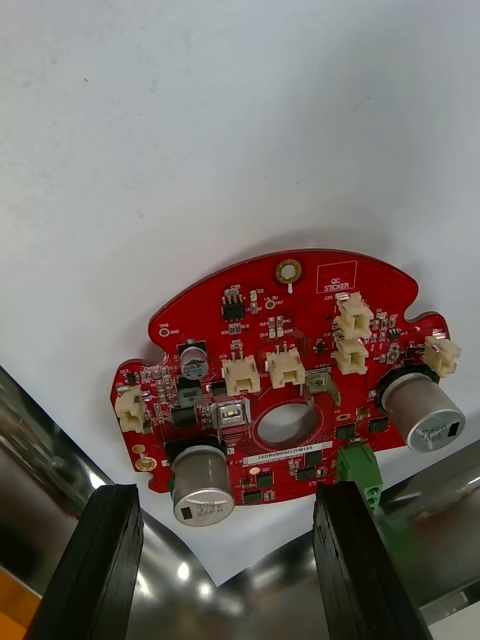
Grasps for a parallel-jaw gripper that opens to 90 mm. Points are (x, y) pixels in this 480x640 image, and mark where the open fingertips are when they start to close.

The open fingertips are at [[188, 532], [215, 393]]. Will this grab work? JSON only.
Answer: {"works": true}

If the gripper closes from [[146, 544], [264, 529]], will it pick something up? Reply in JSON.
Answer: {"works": false, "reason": "misses"}

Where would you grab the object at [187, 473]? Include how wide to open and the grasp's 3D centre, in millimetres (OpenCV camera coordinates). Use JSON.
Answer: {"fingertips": [[130, 483], [265, 461]], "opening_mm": 38, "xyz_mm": [-9, 46, 111]}

